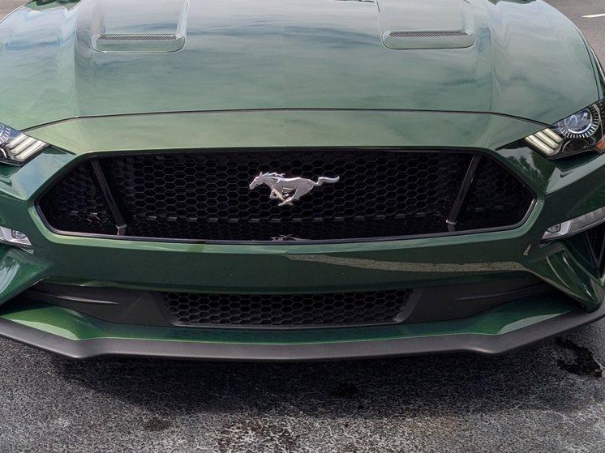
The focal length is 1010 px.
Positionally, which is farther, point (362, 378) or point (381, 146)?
point (362, 378)

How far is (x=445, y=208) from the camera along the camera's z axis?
2710 mm

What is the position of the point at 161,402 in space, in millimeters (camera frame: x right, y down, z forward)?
(-418, 519, 3015)

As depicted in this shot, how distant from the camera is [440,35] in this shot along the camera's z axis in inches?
124

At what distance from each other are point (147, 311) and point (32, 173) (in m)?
0.49

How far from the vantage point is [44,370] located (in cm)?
321

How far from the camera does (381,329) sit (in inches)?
106

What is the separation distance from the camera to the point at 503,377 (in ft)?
10.5

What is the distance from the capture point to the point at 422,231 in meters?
2.69

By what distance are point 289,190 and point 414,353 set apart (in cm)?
53

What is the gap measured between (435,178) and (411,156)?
96mm

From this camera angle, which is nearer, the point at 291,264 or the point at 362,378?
the point at 291,264

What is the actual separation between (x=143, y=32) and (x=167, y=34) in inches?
3.7

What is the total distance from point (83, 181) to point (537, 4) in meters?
2.01

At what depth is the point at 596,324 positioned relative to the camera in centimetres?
358

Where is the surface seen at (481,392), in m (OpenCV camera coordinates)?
(0.54, 0.50, 3.10)

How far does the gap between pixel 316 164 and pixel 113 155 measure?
0.54 meters

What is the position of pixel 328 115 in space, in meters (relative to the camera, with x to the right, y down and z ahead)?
(0.07, -0.30, 2.67)

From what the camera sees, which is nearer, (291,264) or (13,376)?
(291,264)

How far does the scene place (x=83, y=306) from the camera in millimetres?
2725

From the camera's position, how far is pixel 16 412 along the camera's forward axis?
295 centimetres
